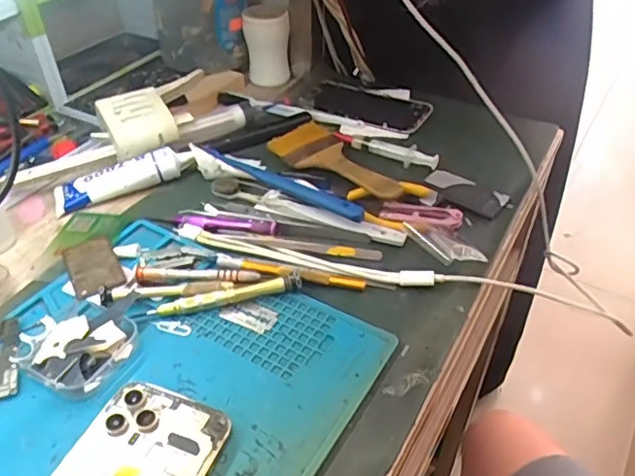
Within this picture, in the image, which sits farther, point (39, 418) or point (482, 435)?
point (482, 435)

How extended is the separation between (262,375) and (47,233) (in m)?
0.24

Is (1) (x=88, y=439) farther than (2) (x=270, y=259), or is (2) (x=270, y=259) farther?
(2) (x=270, y=259)

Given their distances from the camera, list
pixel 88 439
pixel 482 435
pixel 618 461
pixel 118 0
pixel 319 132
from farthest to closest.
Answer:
pixel 618 461, pixel 118 0, pixel 482 435, pixel 319 132, pixel 88 439

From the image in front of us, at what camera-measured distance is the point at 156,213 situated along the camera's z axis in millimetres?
508

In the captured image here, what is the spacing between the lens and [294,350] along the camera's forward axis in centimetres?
38.8

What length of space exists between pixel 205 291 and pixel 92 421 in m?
0.12

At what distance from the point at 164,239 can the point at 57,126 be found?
0.24 m

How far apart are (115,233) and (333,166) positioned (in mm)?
204

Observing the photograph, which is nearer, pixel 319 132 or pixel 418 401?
pixel 418 401

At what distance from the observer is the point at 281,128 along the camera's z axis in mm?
598

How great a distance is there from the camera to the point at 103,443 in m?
0.33

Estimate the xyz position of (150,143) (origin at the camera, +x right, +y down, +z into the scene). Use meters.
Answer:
(-0.156, -0.088, 0.531)

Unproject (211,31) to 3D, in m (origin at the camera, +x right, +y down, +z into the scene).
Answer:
(-0.121, -0.235, 0.650)

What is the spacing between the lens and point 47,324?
1.259 feet

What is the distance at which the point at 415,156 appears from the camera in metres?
0.55

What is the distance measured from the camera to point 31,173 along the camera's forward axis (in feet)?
1.67

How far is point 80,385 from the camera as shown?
13.83 inches

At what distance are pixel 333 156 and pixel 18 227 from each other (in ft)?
0.93

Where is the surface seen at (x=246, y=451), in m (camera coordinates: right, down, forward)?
(-0.041, 0.124, 0.331)

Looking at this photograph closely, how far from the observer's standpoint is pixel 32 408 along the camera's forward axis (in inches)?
13.84

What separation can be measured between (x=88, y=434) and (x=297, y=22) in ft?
1.65

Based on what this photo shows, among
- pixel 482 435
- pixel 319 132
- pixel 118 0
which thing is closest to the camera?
pixel 319 132
